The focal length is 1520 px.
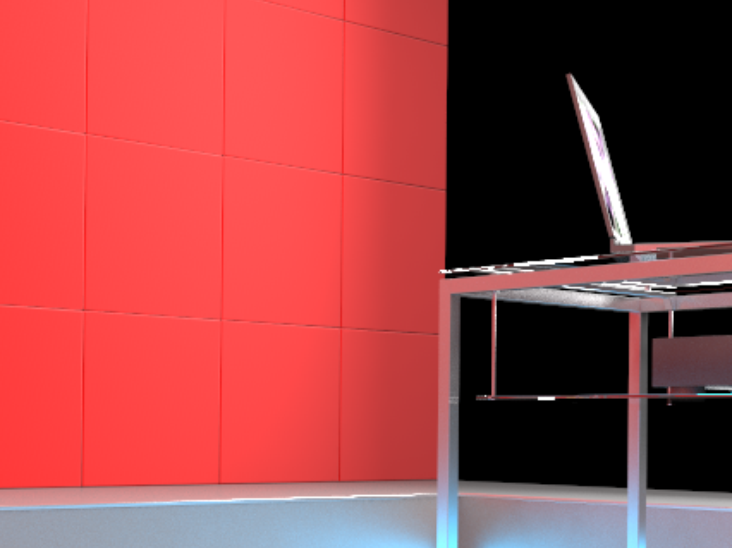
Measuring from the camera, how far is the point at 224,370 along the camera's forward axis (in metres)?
4.61

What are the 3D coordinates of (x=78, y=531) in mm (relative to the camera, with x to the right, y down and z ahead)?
(-629, 562, 3266)

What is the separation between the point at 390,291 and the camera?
5136 millimetres

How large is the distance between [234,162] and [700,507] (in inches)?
72.6

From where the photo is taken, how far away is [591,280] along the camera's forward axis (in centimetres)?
235

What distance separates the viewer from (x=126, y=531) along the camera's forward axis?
132 inches

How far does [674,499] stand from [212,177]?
1664mm

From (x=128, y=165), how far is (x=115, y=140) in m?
0.08

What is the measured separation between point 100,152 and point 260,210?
0.61 meters

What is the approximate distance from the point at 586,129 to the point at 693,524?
1.47 m

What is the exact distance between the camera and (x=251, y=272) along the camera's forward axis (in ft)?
15.5

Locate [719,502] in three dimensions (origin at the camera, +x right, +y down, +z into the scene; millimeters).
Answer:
(879, 573, 3847)

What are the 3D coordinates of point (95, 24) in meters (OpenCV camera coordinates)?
(-0.77, -0.71, 4.37)

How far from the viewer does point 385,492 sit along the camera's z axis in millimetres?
4184

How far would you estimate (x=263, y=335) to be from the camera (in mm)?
4731

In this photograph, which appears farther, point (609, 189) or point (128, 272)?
point (128, 272)

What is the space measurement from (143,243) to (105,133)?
0.33m

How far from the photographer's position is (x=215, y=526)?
3.54 m

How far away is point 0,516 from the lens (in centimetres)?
313
